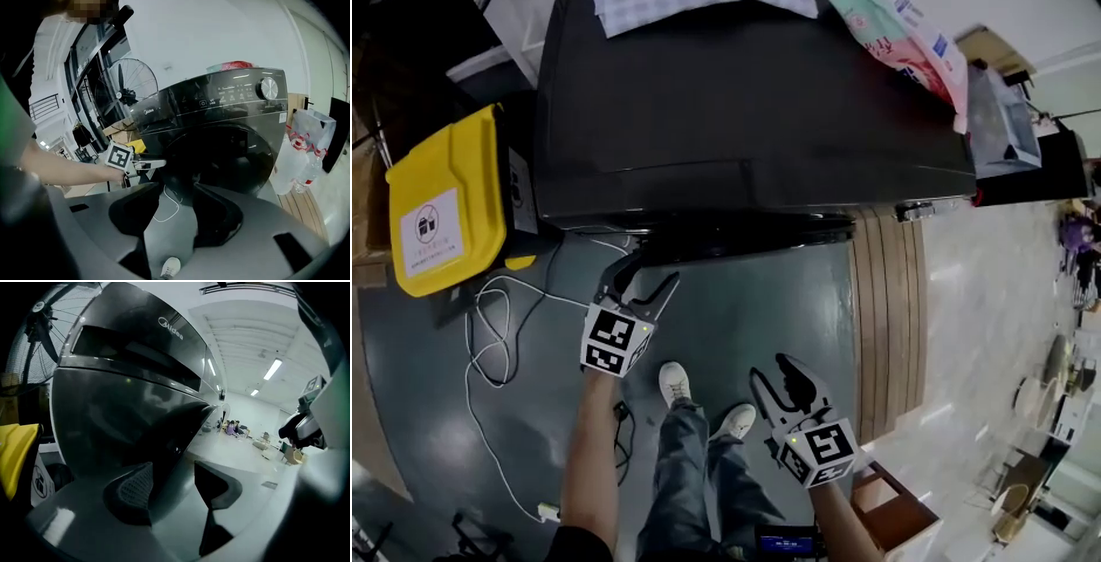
Comparing point column 235, row 120 with point column 225, row 68, the nearer to the camera is point column 235, row 120.
From the lens, point column 164, row 126 is about 29.6 centimetres away.
The depth of point column 169, row 200 is 73.4 centimetres.
